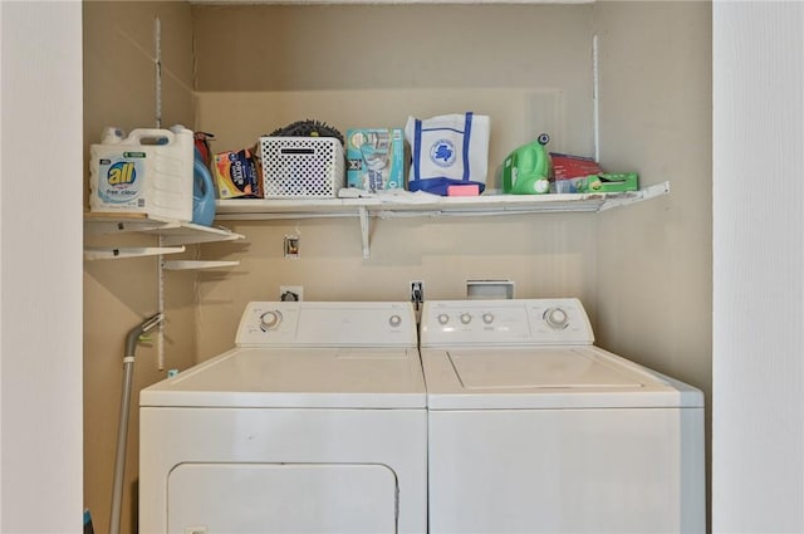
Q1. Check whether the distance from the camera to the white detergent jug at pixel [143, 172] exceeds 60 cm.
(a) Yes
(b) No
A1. a

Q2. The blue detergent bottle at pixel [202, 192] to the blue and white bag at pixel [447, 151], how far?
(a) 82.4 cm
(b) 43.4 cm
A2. a

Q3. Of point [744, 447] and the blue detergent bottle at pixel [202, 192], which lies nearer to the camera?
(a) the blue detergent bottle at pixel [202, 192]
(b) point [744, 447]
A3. b

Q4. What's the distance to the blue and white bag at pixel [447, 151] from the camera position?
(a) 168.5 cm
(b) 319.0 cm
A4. a

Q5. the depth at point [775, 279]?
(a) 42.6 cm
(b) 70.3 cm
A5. b

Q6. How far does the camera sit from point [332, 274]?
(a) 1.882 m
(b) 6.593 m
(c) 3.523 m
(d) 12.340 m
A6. a

